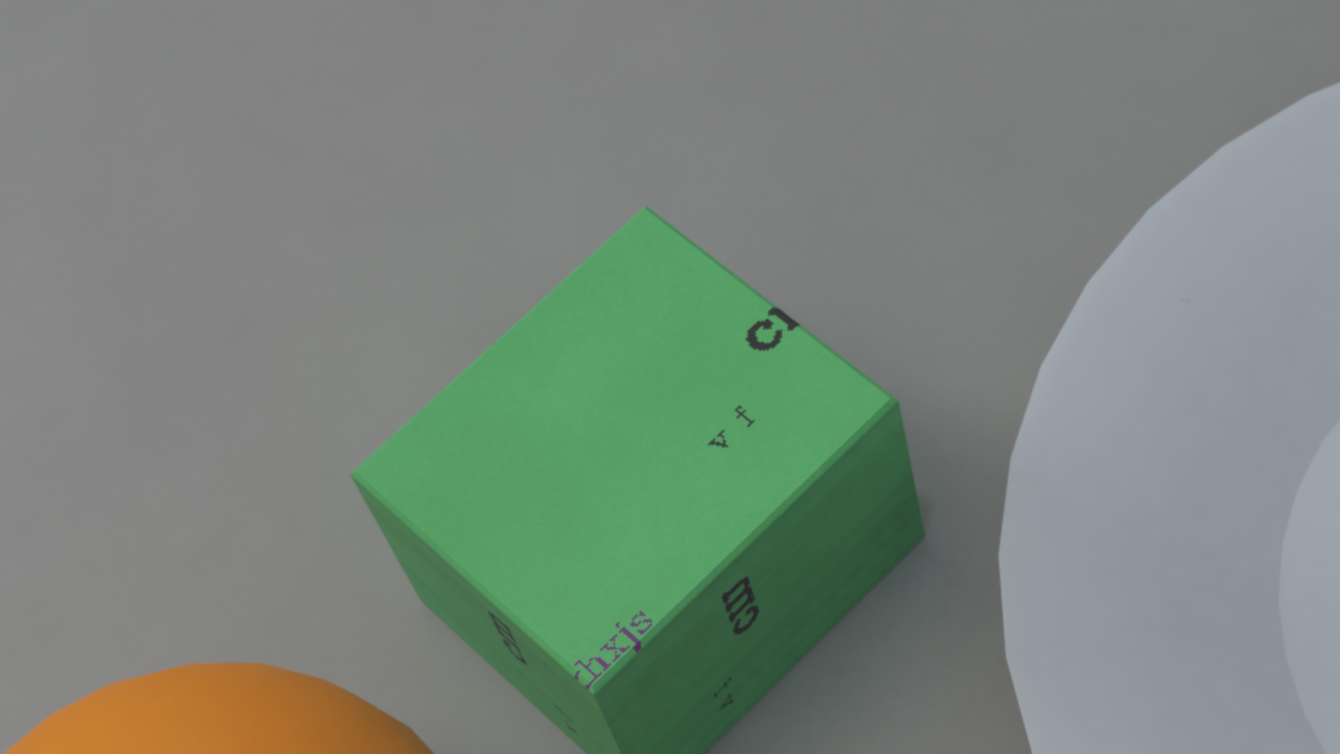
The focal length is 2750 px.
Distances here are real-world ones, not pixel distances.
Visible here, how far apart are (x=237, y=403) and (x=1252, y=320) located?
17.2 cm

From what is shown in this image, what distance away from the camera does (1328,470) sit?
0.43 metres

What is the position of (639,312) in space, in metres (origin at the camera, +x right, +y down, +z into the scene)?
(-0.005, -0.010, 0.416)

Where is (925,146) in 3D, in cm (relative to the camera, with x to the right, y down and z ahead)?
(4.4, -4.0, 47.8)

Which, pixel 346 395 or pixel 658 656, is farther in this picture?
pixel 346 395

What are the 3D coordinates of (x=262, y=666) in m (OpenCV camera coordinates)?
(-0.057, 0.041, 0.385)

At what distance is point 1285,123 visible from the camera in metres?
0.45

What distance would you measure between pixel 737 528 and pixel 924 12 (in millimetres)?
136

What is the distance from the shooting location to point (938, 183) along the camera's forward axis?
1.554ft

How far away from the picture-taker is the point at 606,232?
48.0 cm

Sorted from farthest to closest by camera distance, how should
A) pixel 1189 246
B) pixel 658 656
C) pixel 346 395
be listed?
pixel 346 395 > pixel 1189 246 > pixel 658 656

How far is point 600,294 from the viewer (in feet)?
1.38

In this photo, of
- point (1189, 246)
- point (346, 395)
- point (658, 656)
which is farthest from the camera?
point (346, 395)

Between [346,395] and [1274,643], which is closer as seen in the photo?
[1274,643]

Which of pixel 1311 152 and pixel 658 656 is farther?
pixel 1311 152

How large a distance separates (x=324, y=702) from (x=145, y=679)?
0.03 meters

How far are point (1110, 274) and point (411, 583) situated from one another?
12.2 centimetres

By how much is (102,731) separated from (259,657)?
0.08 meters

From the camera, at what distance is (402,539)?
0.42m

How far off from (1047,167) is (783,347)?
8.5cm

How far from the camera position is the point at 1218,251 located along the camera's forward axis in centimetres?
43.9

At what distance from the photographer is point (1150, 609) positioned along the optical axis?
0.41 metres

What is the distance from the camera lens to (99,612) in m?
0.46
